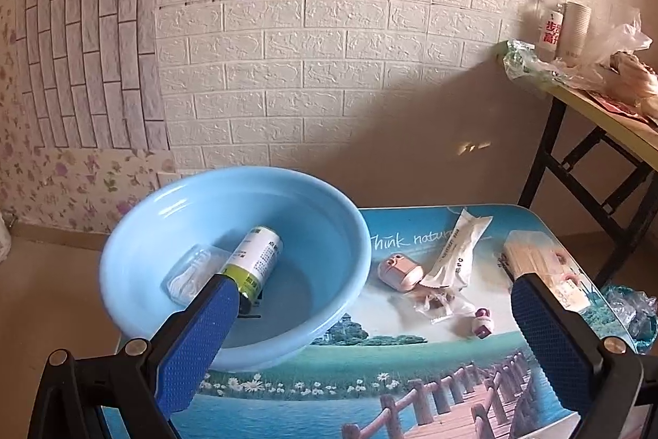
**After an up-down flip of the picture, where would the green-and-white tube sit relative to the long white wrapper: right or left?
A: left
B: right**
A: left

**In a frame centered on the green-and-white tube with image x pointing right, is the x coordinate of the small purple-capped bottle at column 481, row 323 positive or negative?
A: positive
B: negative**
A: positive

